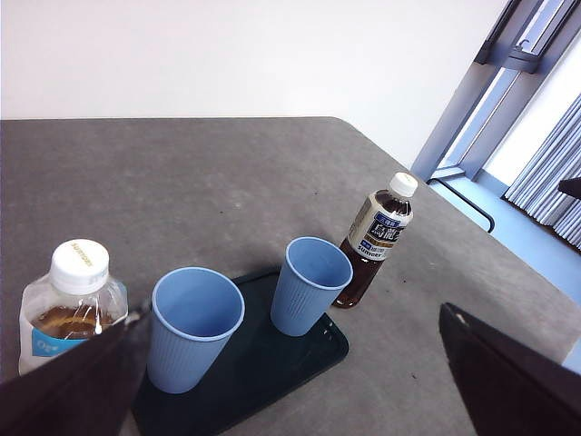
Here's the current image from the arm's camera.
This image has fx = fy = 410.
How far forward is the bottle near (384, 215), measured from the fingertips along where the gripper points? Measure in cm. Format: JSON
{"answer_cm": 37}

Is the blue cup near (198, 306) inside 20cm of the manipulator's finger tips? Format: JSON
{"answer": false}

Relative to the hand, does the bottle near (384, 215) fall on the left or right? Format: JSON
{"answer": "right"}

